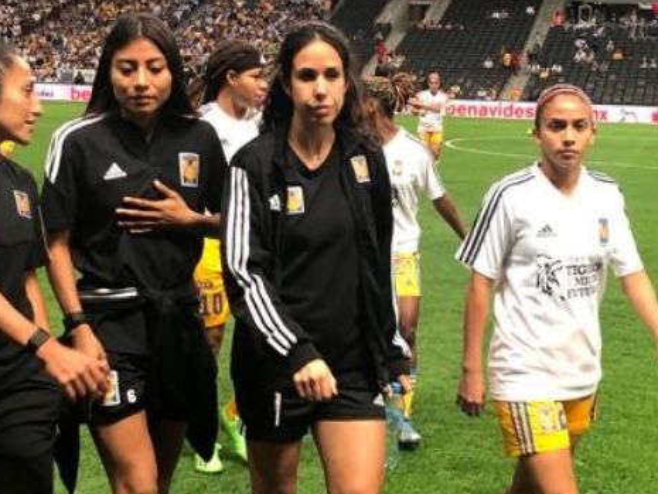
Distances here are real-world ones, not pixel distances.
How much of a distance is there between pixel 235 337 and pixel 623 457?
3.36 metres

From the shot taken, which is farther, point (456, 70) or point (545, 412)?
point (456, 70)

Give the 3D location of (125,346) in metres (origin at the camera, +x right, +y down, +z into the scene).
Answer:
(-0.71, 0.35, 4.03)

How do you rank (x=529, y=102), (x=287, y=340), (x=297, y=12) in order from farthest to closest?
(x=297, y=12) > (x=529, y=102) > (x=287, y=340)

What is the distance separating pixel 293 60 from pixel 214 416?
140cm

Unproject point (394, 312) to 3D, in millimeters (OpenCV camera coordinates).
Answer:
(230, 230, 4022)

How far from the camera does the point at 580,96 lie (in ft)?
14.1

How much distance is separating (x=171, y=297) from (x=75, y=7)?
205 feet

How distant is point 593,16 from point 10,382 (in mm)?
61667

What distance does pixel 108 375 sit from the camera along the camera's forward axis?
365cm

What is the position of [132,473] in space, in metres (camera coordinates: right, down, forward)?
(-0.68, 0.79, 4.02)

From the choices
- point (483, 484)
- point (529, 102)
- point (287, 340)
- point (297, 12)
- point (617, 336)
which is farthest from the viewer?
point (297, 12)

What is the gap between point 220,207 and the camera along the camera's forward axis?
4.27 meters

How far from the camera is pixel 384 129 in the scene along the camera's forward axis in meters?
6.31

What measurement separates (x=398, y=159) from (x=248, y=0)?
2304 inches

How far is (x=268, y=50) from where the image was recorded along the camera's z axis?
55116 millimetres

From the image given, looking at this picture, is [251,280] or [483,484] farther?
[483,484]

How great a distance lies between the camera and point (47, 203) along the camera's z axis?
13.1ft

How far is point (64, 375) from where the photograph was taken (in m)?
3.44

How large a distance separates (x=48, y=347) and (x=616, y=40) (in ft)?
183

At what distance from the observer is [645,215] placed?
17049 mm

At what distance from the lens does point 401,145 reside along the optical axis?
265 inches

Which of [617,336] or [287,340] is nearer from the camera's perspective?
[287,340]
